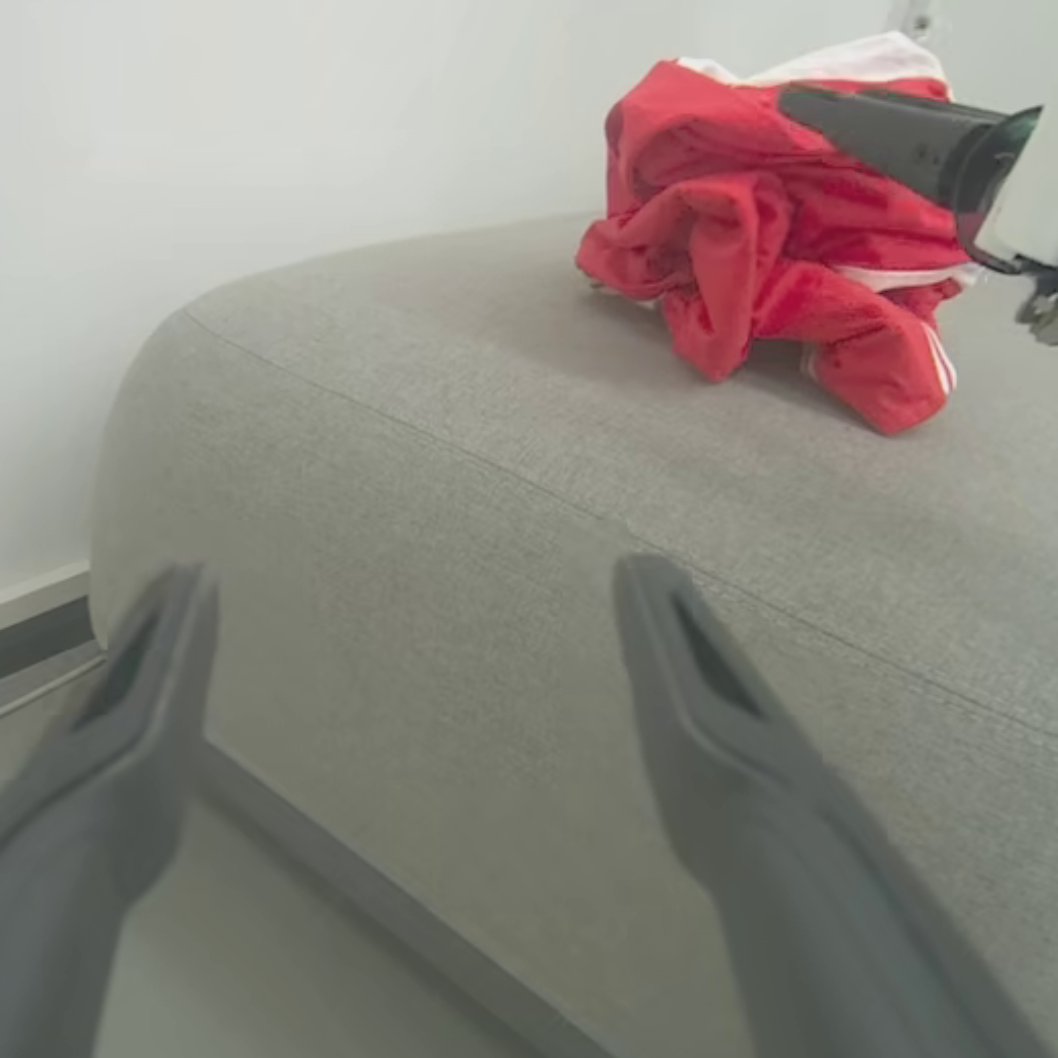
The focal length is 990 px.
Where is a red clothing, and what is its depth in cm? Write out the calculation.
Location: (780, 244)
Edges: (613, 110), (944, 397)
Span in pixels = sqrt((944 - 613)^2 + (397 - 110)^2) = 438 px
Physical span ≈ 19.7 cm
Depth = focal length * physical span / span in pixels = 990 * 19.7 / 438 = 44.5 cm
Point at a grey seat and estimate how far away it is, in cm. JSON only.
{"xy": [419, 427], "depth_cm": 44.5}
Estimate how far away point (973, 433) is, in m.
0.455
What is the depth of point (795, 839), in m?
0.071
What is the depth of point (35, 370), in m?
0.655
